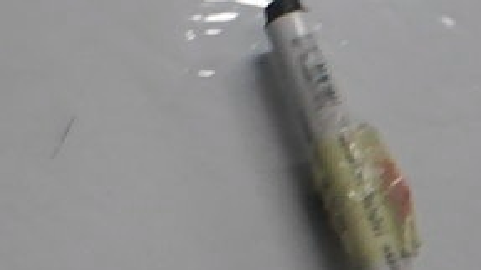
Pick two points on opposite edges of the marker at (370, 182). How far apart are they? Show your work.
Physical span ~ 2.6 cm
Edges: (325, 205), (397, 170)
Span in the image = sqrt((397 - 325)**2 + (205 - 170)**2) = 80 px
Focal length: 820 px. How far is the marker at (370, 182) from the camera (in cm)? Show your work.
Depth = focal length * physical span / span in the image = 820 * 2.6 / 80 = 26.6 cm
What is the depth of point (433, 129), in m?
0.283
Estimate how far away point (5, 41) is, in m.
0.286
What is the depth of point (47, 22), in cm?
28.8
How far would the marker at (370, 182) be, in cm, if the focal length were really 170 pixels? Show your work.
Depth = focal length * physical span / span in the image = 170 * 2.6 / 80 = 5.5 cm
